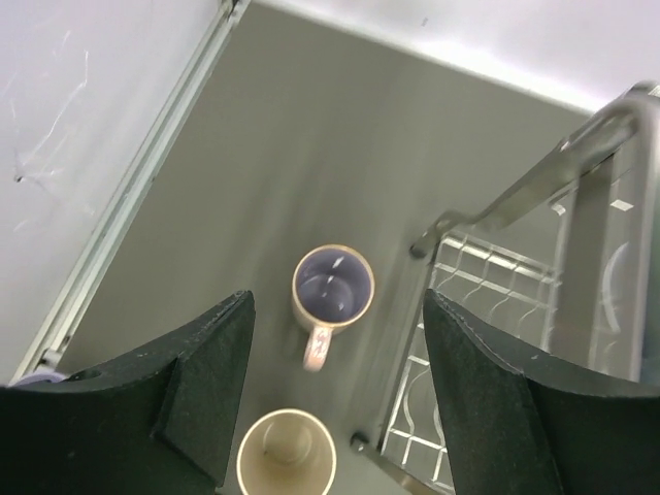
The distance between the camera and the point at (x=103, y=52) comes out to 19.2 in.
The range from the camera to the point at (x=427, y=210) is 23.3 in.
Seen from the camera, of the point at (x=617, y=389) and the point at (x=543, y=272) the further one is the point at (x=543, y=272).
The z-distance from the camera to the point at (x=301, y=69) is 25.8 in.
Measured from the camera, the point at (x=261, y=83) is 25.1 in away.
